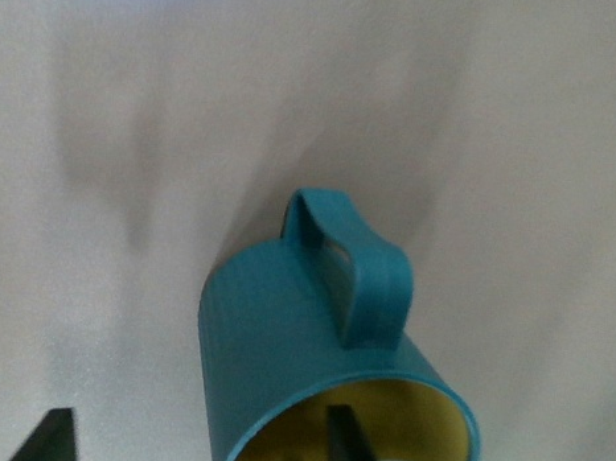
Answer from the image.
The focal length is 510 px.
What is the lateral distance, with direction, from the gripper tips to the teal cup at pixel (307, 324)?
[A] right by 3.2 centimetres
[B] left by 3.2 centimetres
A

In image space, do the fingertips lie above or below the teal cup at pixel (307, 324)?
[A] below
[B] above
A

